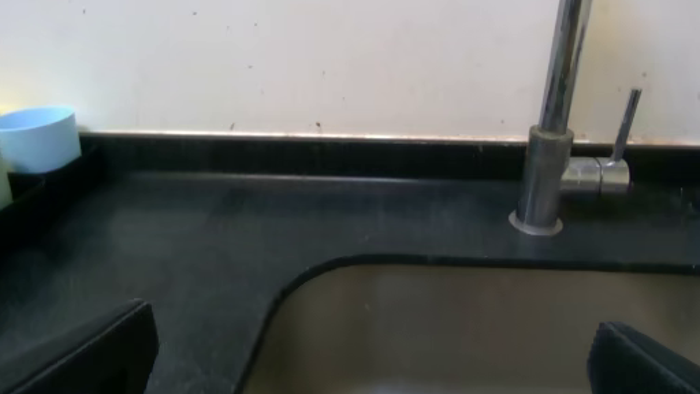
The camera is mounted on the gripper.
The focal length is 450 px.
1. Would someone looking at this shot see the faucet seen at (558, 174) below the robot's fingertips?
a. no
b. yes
a.
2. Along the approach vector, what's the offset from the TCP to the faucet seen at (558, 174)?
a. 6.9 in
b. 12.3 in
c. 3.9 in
b.
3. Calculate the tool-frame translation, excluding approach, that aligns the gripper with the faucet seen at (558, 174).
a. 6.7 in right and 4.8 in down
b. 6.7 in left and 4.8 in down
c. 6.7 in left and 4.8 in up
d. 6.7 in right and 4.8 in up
a.
